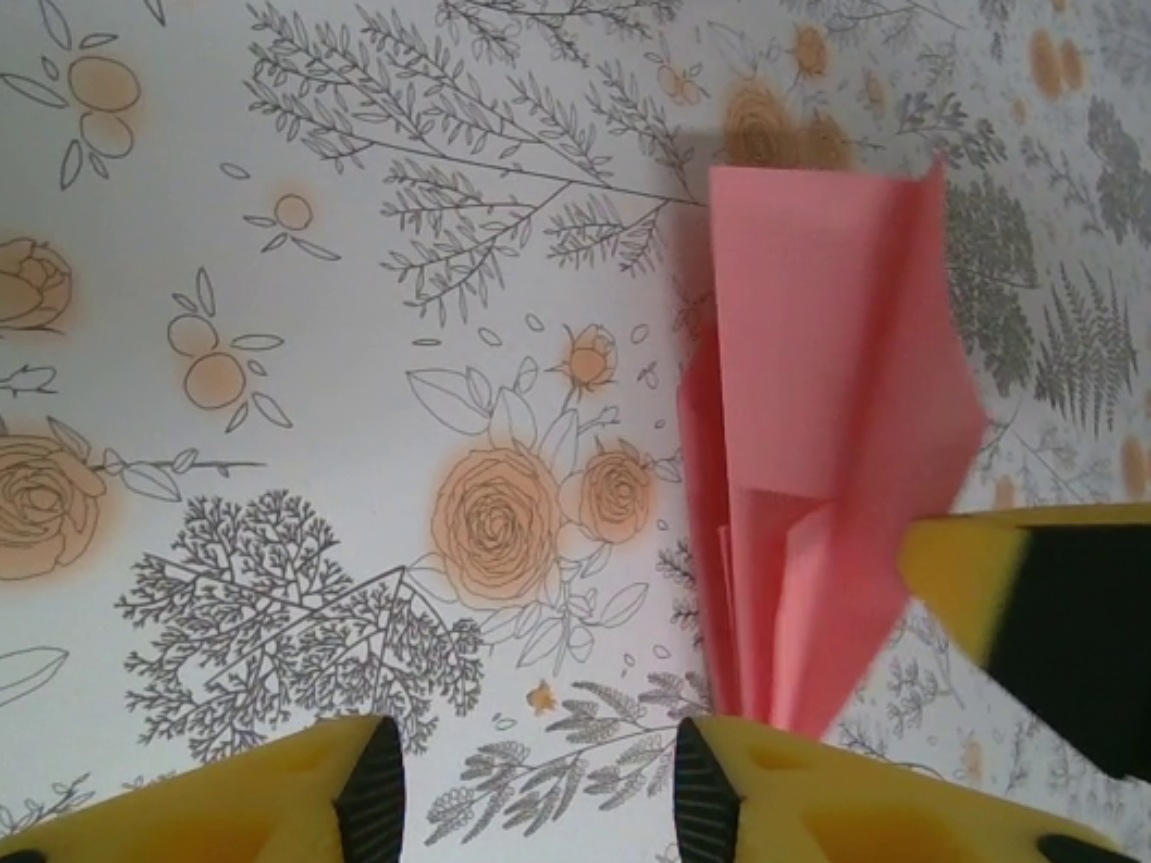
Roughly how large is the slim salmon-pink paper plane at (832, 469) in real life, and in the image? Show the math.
Physical size ≈ 15.6 cm
Edges: (829, 173), (835, 717)
Size in pixels = sqrt((835 - 829)^2 + (717 - 173)^2) = 544 px
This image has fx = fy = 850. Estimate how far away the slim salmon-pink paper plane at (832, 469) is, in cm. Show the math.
Distance = focal length * physical size / size in pixels = 850 * 15.6 / 544 = 24.4 cm
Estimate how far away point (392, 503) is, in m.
0.197
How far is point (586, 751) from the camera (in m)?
0.227
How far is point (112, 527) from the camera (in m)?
0.160
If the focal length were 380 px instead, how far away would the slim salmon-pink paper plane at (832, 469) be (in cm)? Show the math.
Distance = focal length * physical size / size in pixels = 380 * 15.6 / 544 = 10.9 cm
